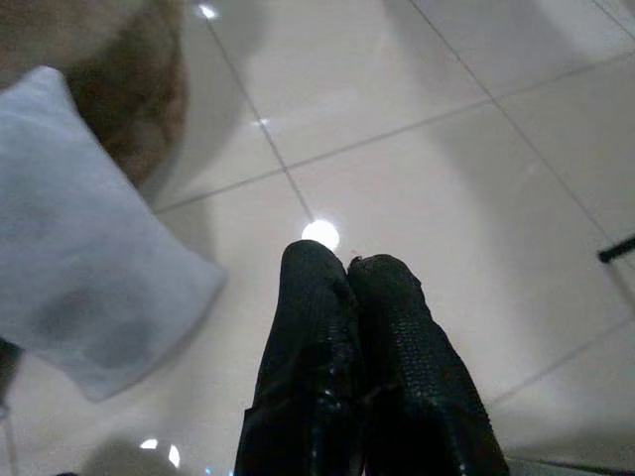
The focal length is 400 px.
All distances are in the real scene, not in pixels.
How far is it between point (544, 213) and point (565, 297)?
0.178m

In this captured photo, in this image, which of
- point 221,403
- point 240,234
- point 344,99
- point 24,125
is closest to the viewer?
point 24,125

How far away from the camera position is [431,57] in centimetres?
101.8

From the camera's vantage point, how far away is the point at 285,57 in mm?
964

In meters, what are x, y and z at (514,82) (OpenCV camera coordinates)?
(0.494, -0.377, 1.006)

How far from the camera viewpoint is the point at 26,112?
404 mm

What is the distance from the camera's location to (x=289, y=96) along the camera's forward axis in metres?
0.911

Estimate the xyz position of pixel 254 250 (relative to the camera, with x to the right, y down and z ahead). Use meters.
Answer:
(-0.116, 0.031, 0.755)

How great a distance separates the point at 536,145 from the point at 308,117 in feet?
1.728

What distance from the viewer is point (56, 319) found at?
46.5 centimetres

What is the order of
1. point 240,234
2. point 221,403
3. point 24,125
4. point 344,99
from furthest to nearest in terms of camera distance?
point 344,99 > point 240,234 > point 221,403 > point 24,125

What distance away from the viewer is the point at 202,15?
1005 millimetres

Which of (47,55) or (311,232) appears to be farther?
(311,232)

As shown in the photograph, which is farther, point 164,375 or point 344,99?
point 344,99

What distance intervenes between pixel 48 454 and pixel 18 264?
0.334 meters

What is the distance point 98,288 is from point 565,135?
1.007 metres

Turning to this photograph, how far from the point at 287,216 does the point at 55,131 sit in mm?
431

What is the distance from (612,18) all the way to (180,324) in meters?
1.419

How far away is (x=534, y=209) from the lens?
854 mm

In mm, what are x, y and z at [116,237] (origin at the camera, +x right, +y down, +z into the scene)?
(-245, 5, 494)

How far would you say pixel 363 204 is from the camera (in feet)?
2.668

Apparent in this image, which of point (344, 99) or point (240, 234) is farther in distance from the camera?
point (344, 99)

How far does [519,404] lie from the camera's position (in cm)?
68.8
